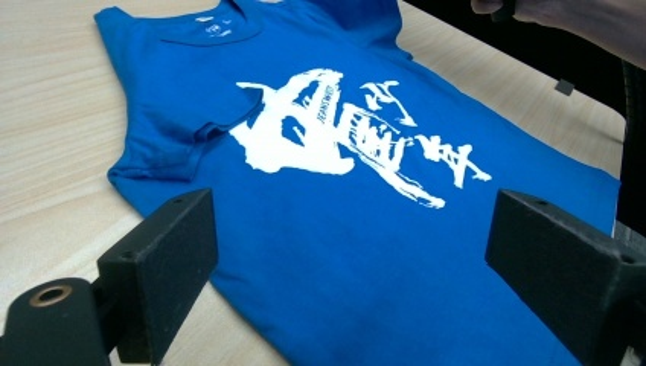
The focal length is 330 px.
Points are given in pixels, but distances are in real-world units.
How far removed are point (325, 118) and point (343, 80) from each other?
2.70 inches

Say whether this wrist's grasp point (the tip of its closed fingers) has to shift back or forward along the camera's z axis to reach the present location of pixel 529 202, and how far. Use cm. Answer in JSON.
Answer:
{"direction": "back", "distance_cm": 2.8}

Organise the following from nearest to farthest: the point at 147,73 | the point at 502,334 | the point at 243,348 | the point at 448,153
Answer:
the point at 243,348 → the point at 502,334 → the point at 147,73 → the point at 448,153

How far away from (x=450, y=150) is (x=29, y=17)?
36.1 centimetres

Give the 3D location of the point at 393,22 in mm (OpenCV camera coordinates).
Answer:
(83, -189, 387)

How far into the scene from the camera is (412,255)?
19.4 cm

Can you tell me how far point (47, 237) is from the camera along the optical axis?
0.153 meters

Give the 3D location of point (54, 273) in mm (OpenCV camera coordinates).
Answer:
(-118, 40, 143)

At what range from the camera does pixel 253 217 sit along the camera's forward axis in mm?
185

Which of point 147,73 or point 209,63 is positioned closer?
point 147,73

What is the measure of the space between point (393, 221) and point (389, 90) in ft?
0.532

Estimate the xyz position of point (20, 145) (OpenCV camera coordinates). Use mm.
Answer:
(-169, -21, 183)

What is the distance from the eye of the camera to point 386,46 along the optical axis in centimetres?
38.4

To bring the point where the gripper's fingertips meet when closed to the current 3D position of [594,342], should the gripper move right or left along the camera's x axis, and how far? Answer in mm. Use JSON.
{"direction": "right", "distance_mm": 45}

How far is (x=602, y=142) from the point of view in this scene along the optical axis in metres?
0.364

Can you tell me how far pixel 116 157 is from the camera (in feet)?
0.632

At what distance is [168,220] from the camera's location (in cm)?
7.4

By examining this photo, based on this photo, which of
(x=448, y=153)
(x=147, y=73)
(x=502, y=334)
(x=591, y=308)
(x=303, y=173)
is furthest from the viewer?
(x=448, y=153)

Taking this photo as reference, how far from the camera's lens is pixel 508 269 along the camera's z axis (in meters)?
0.091

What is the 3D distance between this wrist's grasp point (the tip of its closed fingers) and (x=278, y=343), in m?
0.074

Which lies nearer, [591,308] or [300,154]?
[591,308]

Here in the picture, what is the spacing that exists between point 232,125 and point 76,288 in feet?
0.592

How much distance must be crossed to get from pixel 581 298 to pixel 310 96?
9.53 inches

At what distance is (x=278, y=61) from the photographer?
308mm

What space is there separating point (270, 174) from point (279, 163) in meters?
0.012

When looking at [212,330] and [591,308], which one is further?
[212,330]

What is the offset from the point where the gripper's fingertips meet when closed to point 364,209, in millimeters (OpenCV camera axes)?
(17, 9, 96)
